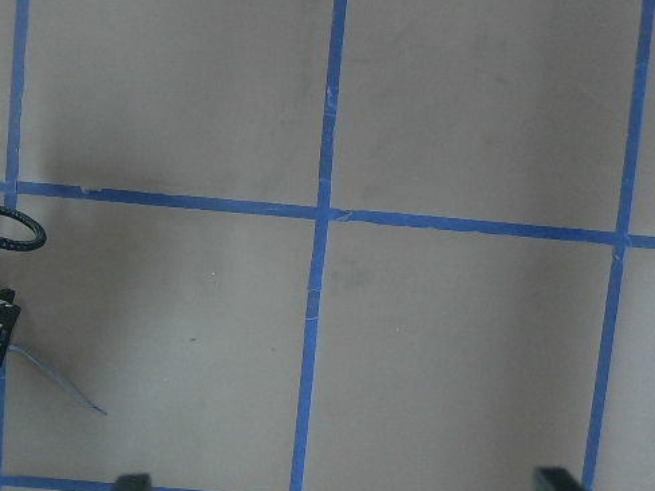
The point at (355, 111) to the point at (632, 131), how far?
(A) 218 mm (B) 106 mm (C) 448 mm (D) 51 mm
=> (A) 218 mm
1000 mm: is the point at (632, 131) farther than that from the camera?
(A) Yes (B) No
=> (B) No
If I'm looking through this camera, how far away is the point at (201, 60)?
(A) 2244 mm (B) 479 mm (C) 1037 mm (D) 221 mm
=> (B) 479 mm
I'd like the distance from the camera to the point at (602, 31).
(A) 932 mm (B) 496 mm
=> (B) 496 mm
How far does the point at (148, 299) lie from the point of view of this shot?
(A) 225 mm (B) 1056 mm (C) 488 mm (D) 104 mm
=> (C) 488 mm
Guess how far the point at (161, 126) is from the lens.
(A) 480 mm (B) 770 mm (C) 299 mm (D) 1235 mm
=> (A) 480 mm
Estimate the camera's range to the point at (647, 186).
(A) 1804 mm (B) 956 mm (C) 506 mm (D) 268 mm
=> (C) 506 mm
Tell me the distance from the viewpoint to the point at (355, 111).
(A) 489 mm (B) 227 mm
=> (A) 489 mm
